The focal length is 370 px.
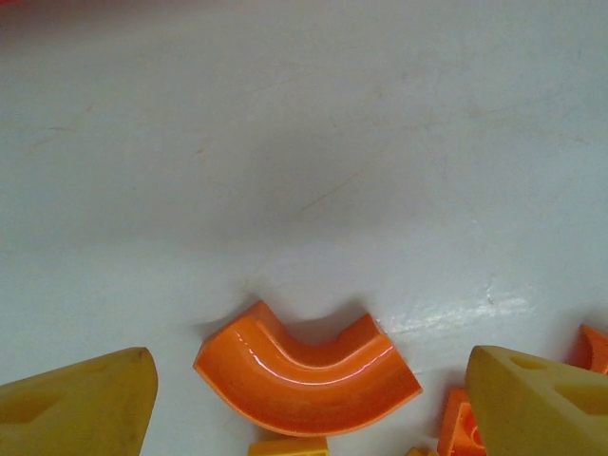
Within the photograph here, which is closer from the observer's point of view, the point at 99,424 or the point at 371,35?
the point at 99,424

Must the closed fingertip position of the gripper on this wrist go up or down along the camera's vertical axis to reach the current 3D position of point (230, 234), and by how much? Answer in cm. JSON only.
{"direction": "up", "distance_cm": 3.2}

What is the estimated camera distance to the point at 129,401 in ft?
0.271

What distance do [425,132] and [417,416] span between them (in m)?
0.124

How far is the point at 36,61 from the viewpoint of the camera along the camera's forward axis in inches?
5.22

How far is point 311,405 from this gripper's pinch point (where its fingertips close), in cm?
6.4

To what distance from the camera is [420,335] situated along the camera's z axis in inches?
6.28

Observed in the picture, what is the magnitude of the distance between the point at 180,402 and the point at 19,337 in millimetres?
71

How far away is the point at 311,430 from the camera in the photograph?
0.145 meters

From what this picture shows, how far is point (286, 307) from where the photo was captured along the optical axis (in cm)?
15.4

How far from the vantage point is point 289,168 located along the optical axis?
0.144 metres

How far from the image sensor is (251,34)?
0.135m

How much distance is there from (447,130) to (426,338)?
8.7 cm

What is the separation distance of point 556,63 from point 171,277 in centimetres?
17.2

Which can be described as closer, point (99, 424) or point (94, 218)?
point (99, 424)

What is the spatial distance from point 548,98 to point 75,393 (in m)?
0.177

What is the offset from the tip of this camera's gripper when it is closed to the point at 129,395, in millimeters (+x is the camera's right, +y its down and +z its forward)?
(-41, 3, -11)

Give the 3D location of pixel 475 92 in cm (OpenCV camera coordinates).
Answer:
(6.6, -5.2, 14.2)

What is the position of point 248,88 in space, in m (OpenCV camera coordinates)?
(-0.021, -0.051, 0.138)

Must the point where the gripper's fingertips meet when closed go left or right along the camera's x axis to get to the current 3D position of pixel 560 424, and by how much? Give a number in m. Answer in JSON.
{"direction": "right", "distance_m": 0.041}

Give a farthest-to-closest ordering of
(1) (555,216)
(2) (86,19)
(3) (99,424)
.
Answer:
(1) (555,216)
(2) (86,19)
(3) (99,424)

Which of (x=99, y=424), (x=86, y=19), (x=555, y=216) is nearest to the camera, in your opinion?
(x=99, y=424)

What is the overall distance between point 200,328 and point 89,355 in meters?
0.048

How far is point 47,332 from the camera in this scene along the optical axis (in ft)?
0.496

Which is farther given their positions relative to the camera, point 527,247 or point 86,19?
point 527,247

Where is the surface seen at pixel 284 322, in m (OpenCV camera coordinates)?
(-0.008, 0.040, 0.155)

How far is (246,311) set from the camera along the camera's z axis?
0.151 meters
